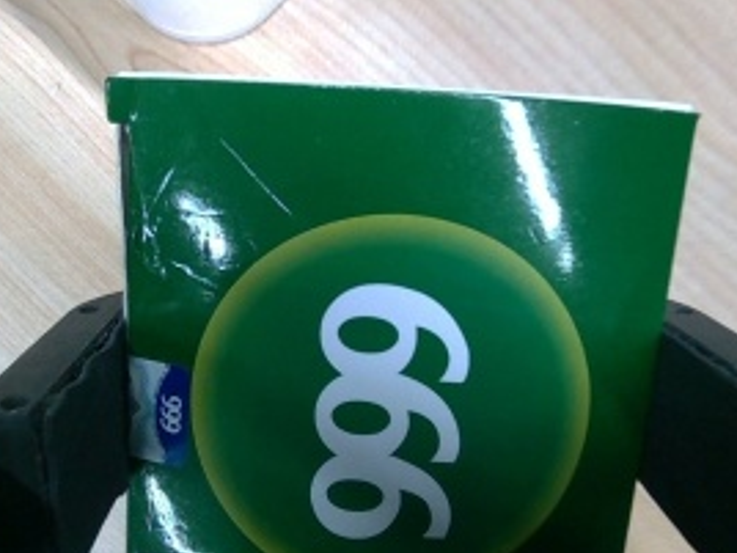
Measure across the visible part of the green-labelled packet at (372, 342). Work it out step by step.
Real size ≈ 7.2 cm
Edge pixels: (130, 342), (655, 342)
Apparent size = 655 − 130 = 525 px
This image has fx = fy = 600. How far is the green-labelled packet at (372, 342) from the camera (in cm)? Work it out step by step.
Distance from the camera = focal length × real size / apparent size = 600 × 7.2 / 525 = 8.2 cm
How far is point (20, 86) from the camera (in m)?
0.19
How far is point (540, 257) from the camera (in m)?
0.08
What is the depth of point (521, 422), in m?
0.08
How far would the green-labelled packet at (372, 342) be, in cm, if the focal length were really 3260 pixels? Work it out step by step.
Distance from the camera = focal length × real size / apparent size = 3260 × 7.2 / 525 = 44.7 cm
